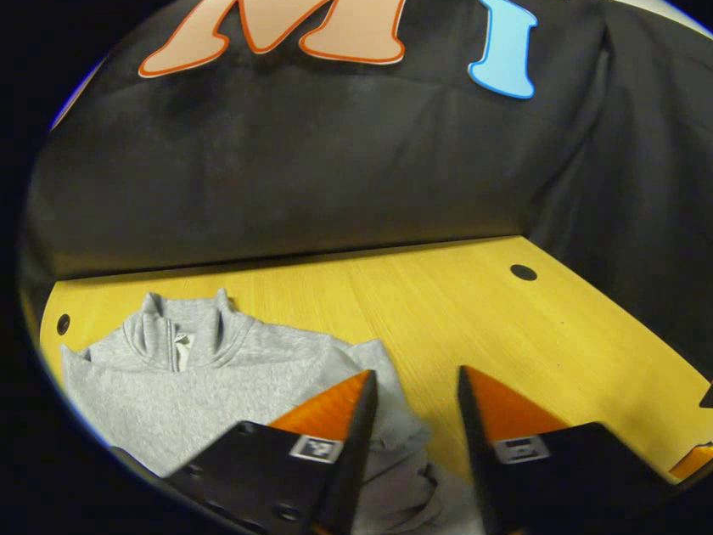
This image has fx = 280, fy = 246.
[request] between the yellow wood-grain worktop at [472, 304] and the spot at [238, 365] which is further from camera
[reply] The yellow wood-grain worktop at [472, 304] is deeper.
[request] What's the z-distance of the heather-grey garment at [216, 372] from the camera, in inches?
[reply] 9 inches or so.
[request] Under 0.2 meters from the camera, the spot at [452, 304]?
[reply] no
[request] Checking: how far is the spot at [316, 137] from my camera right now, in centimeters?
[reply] I'd estimate 29 centimeters.
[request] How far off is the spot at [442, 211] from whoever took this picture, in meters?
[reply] Estimated at 0.40 meters.
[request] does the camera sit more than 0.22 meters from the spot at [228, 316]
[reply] yes
